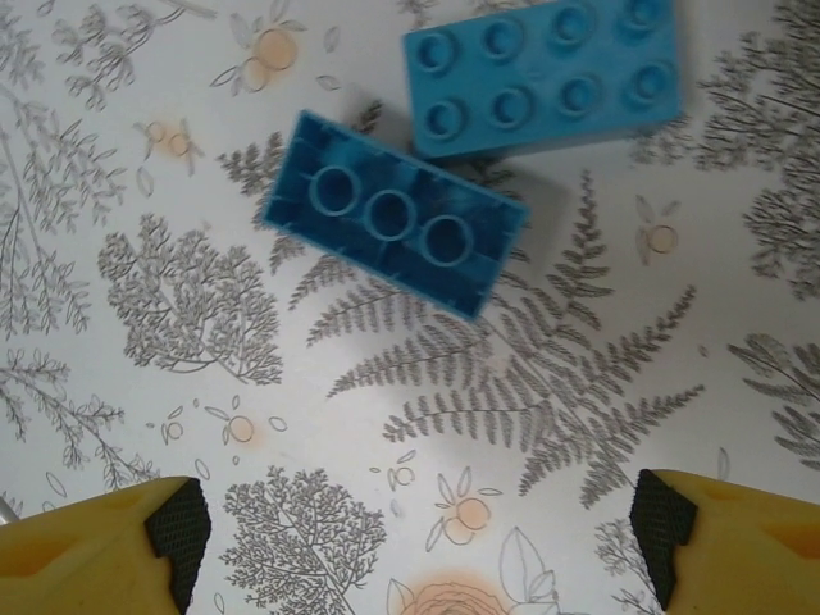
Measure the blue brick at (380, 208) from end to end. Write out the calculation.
Physical size ≈ 6.2 cm
Endpoints: (283, 163), (503, 265)
Size in the image = √((503 − 283)² + (265 − 163)²) = 242 px
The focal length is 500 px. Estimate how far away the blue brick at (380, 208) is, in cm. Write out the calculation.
Distance = focal length × physical size ÷ size in the image = 500 × 6.2 ÷ 242 = 12.8 cm
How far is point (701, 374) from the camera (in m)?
0.140
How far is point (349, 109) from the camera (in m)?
0.149
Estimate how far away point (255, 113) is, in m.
0.154
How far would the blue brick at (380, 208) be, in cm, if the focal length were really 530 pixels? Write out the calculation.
Distance = focal length × physical size ÷ size in the image = 530 × 6.2 ÷ 242 = 13.6 cm
